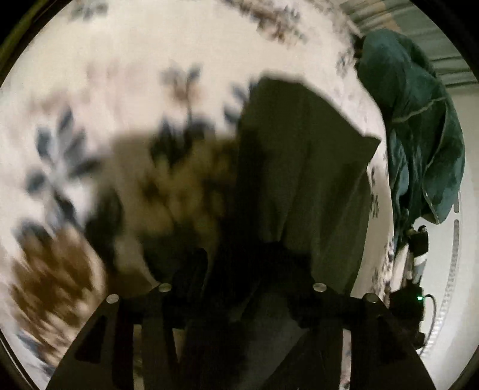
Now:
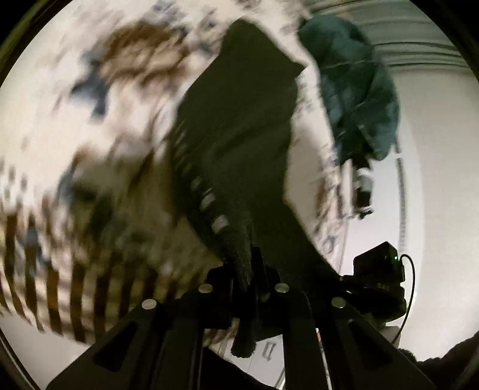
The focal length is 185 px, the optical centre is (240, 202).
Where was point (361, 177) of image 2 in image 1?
[416, 267]
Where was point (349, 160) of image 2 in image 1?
[407, 246]
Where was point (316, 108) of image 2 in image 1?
[383, 199]
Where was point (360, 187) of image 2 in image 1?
[413, 278]
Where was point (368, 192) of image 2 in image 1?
[419, 279]
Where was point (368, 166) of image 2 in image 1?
[426, 248]
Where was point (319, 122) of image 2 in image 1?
[385, 217]
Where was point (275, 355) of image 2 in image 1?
out of view
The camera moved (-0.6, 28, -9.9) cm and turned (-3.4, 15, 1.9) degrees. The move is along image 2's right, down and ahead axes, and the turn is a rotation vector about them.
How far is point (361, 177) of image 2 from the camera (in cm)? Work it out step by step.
Match in image 1: (416, 267)
Lens distortion: too large to triangulate
Depth by eye ≈ 64.2 cm
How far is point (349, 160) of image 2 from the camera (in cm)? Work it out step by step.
Match in image 1: (407, 246)
Lens distortion: too large to triangulate
Depth by eye ≈ 68.1 cm
